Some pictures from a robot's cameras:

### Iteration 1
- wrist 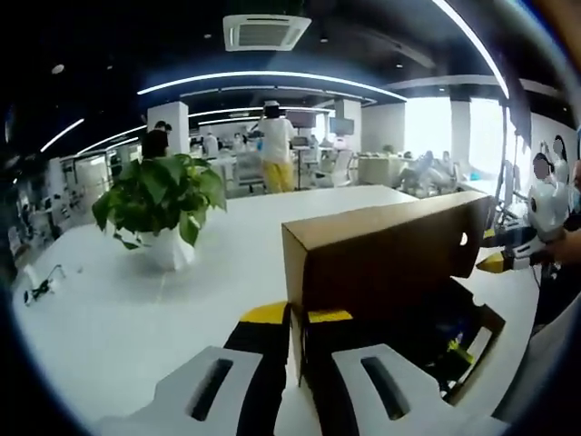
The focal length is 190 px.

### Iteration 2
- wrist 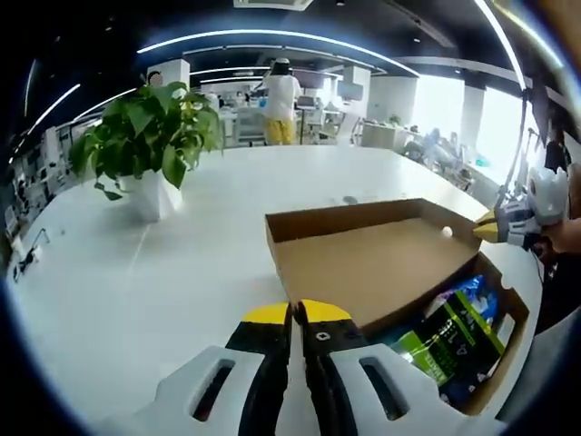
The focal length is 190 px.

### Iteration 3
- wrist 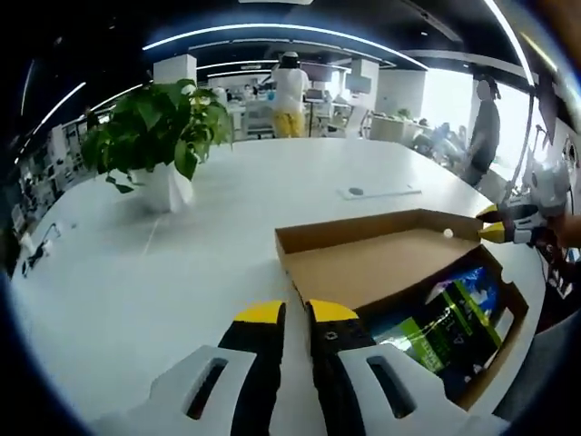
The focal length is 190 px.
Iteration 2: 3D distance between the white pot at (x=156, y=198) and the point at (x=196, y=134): 0.5 feet
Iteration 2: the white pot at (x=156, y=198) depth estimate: 1.1 feet
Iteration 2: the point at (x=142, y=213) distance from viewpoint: 1.1 feet
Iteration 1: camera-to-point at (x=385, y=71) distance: 10.7 feet
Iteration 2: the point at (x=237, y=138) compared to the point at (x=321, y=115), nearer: The point at (x=237, y=138)
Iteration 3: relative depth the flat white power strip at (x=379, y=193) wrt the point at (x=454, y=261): 1.0 feet
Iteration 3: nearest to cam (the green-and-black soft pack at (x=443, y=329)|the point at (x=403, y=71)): The green-and-black soft pack at (x=443, y=329)
